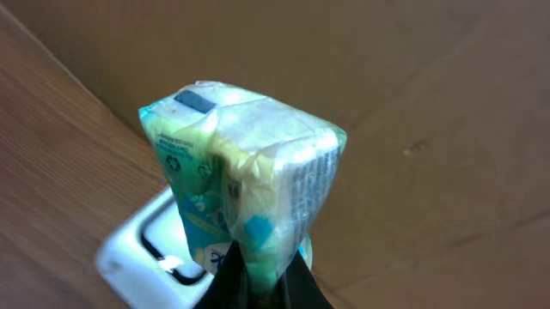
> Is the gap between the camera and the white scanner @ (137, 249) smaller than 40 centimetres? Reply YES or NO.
YES
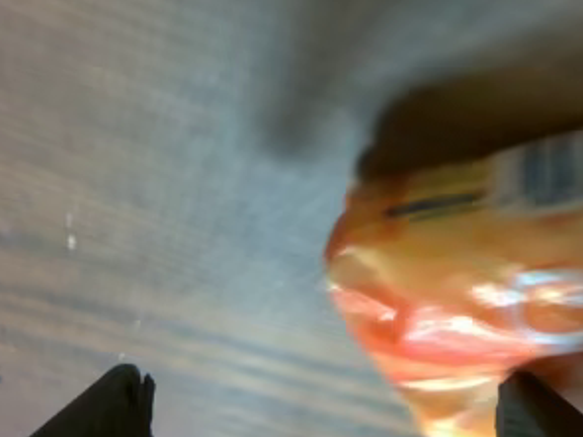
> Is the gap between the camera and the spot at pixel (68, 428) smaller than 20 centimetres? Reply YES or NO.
YES
